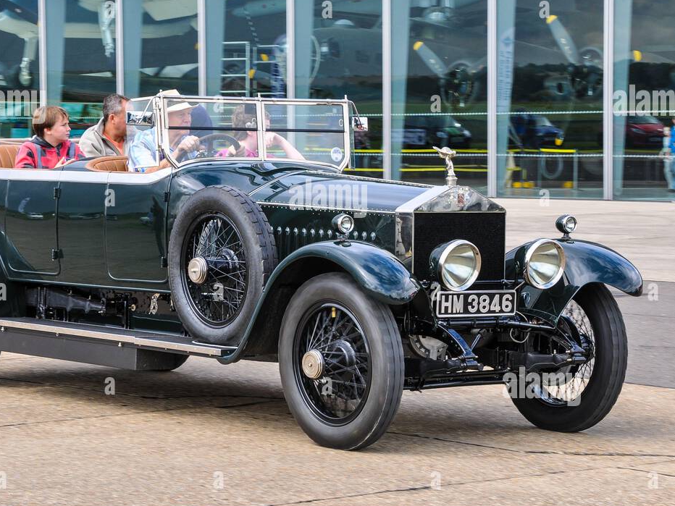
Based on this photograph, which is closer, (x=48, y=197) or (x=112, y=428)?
(x=112, y=428)

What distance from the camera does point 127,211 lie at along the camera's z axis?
6.63 metres

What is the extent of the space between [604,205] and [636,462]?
15775 millimetres

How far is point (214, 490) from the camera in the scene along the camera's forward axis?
4738mm

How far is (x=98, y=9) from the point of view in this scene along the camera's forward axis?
27.0m

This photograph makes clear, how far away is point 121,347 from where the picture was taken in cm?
643

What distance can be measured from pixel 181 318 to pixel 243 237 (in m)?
0.61

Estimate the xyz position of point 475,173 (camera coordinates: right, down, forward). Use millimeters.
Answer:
(2549, -1472, 23046)

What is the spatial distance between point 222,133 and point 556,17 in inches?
636

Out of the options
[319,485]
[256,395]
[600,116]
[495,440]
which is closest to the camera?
[319,485]

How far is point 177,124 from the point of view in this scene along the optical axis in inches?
266

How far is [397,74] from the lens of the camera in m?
23.6

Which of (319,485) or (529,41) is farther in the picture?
(529,41)

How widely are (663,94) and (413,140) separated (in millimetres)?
4834

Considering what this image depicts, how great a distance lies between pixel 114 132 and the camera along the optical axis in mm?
7842

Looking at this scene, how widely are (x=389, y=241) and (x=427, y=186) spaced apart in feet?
1.39

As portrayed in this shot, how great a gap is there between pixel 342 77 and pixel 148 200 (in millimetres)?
18023

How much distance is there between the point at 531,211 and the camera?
19390 mm

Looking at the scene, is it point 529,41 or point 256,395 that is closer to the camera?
point 256,395

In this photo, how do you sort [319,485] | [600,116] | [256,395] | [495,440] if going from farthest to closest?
[600,116] → [256,395] → [495,440] → [319,485]

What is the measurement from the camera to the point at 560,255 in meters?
5.90

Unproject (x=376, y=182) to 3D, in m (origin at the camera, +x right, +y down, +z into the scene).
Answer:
(0.19, -0.35, 6.14)

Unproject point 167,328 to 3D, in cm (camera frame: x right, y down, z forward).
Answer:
(-89, 40, 657)
